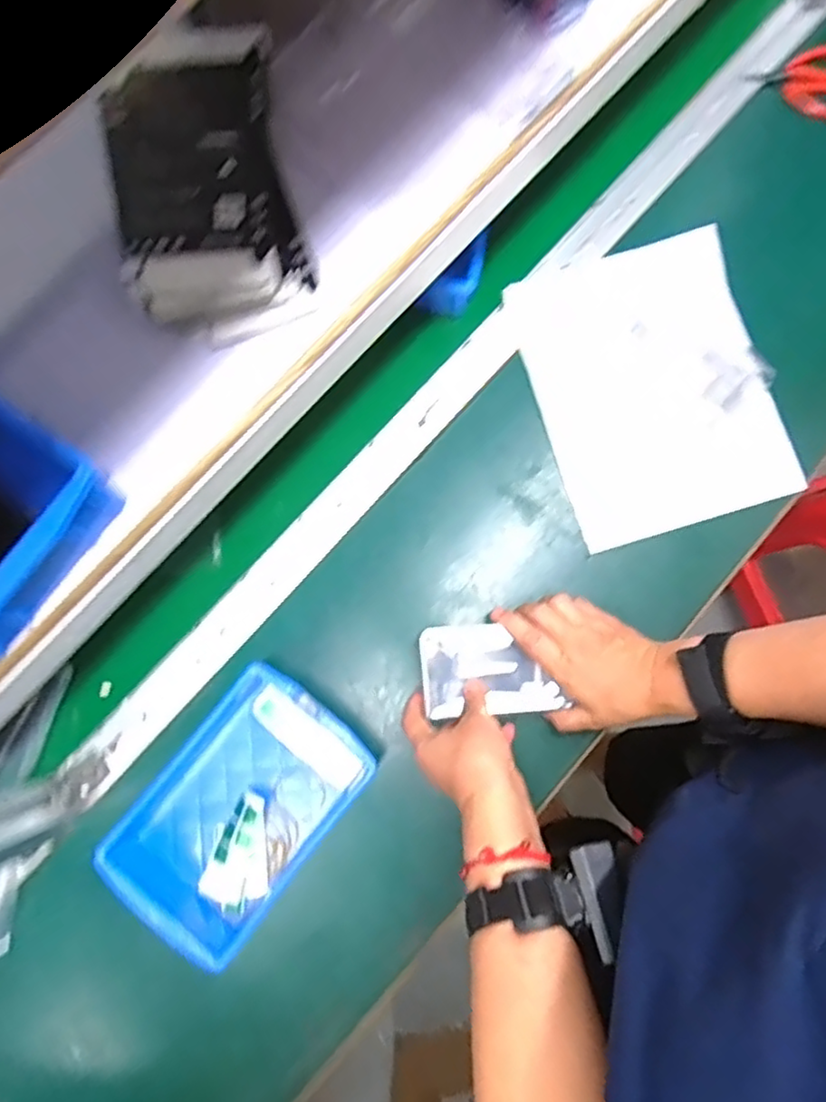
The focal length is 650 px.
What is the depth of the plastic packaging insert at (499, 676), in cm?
56.3
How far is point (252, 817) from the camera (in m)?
0.51
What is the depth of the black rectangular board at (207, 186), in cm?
40.2
